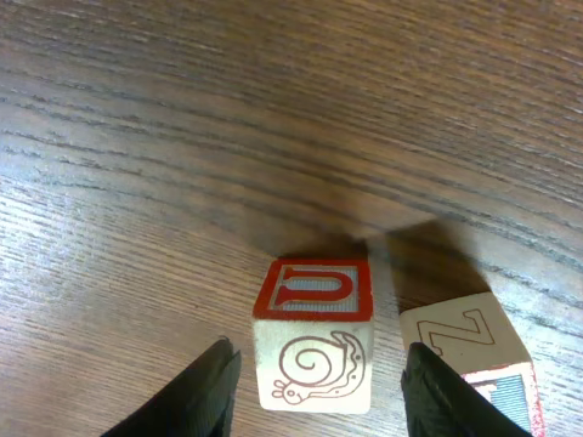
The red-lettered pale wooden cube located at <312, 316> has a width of 2.8 centimeters.
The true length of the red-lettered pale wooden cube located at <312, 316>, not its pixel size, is 4.0 centimeters.
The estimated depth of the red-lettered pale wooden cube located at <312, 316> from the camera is 9.3 centimeters.
